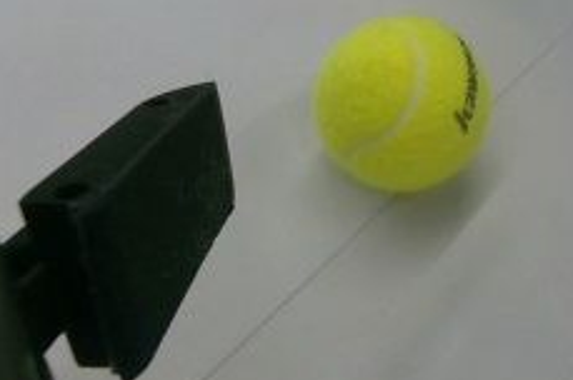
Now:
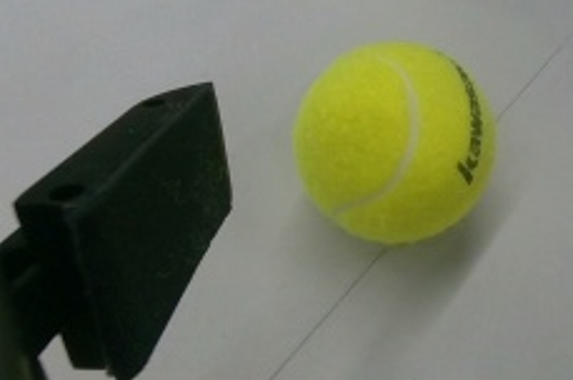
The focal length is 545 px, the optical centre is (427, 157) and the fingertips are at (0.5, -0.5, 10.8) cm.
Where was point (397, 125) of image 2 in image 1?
[404, 74]
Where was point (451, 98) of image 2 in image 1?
[451, 57]
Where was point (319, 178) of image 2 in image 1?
[333, 122]
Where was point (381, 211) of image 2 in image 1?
[387, 150]
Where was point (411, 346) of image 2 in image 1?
[408, 286]
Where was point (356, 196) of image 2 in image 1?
[366, 135]
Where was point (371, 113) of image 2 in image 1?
[382, 64]
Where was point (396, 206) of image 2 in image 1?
[400, 145]
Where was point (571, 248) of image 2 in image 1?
[558, 211]
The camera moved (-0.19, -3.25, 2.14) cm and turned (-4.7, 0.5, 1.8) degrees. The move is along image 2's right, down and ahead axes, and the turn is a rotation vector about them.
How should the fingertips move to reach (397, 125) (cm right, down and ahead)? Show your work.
Match in image 1: (404, 74)
Lens distortion: small
Without the rotation = (404, 74) rotated by (4.7, -0.5, -1.8) degrees = (395, 28)
Disparity in y = 28 - 125 = -97 px
Pixels from centre = 28 - 157 = -129 px
Depth = (focal length * move down - pixels from centre * move ahead) / disparity = (545 * (-3.25) - (-129) * 2.14) / (-97) = (-1771.25 - (-276.06)) / (-97) = -1495.19 / (-97) = 15.4 cm
Right of the camera = (x - centre x) * depth / focal length = (397 - 427) * 15.4 / 545 = -0.8 cm
Down from the camera = (y - centre y) * depth / focal length = (125 - 157) * 15.4 / 545 = -0.9 cm
From the fingertips = (right, down, depth) - fingertips = (-0.8, -0.9, 15.4) - (0.5, -0.5, 10.8) = (-1.3, -0.4, 4.6) cm
If I closed now, would that point be between the fingertips? no
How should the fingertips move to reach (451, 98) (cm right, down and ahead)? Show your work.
Match in image 1: (451, 57)
Lens distortion: small
Without the rotation = (451, 57) rotated by (4.7, -0.5, -1.8) degrees = (443, 9)
Disparity in y = 9 - 98 = -89 px
Pixels from centre = 9 - 157 = -148 px
Depth = (focal length * move down - pixels from centre * move ahead) / disparity = (545 * (-3.25) - (-148) * 2.14) / (-89) = (-1771.25 - (-316.72)) / (-89) = -1454.53 / (-89) = 16.3 cm
Right of the camera = (x - centre x) * depth / focal length = (451 - 427) * 16.3 / 545 = 0.7 cm
Down from the camera = (y - centre y) * depth / focal length = (98 - 157) * 16.3 / 545 = -1.8 cm
From the fingertips = (right, down, depth) - fingertips = (0.7, -1.8, 16.3) - (0.5, -0.5, 10.8) = (0.2, -1.3, 5.5) cm
If I closed now, would that point be between the fingertips? no
